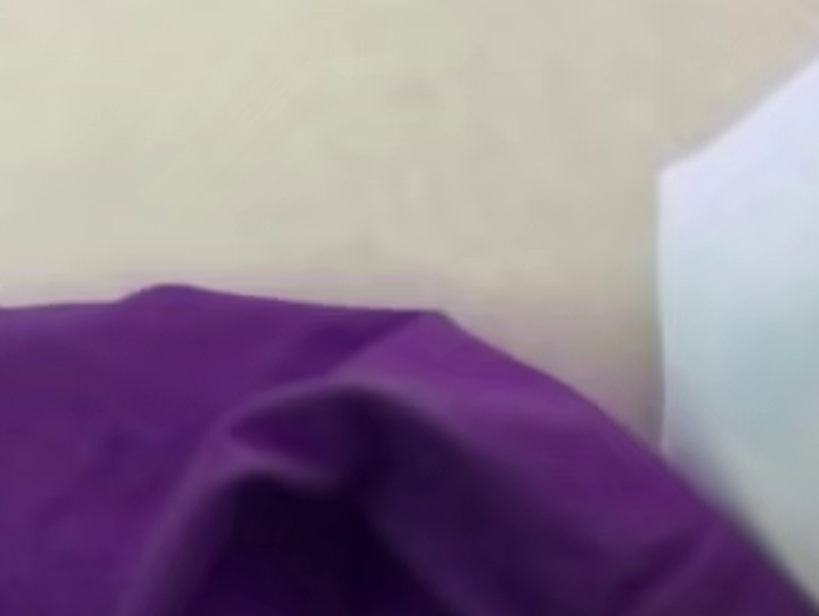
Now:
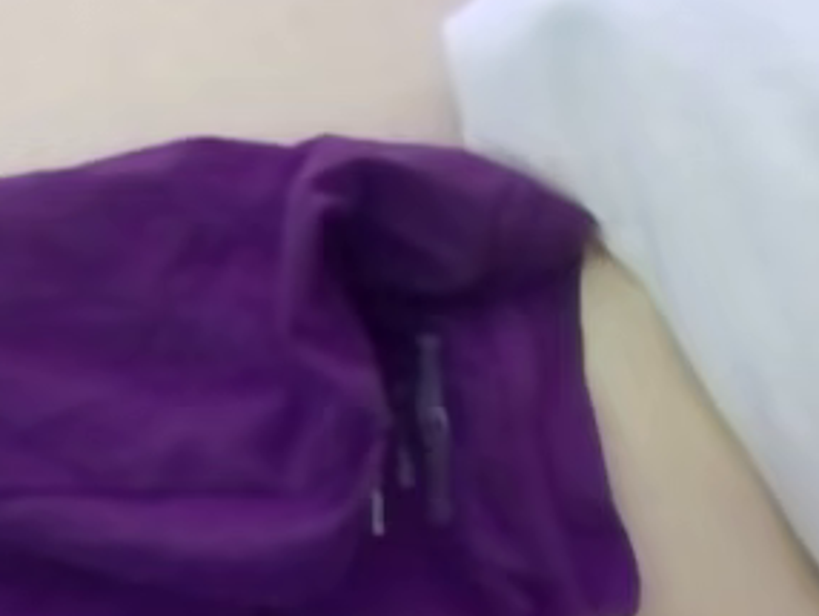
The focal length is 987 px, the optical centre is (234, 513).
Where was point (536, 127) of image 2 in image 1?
[798, 483]
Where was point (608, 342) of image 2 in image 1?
out of view
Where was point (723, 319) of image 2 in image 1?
out of view
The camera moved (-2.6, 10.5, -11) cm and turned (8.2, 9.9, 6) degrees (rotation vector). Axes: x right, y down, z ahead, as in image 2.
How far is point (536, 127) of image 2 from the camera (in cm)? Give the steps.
Same point in image 1: (798, 483)
Lens distortion: too large to triangulate
Depth by eye ≈ 23.0 cm
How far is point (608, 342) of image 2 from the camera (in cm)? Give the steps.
Same point in image 1: out of view, so can't triangulate
Depth by eye ≈ 24.0 cm
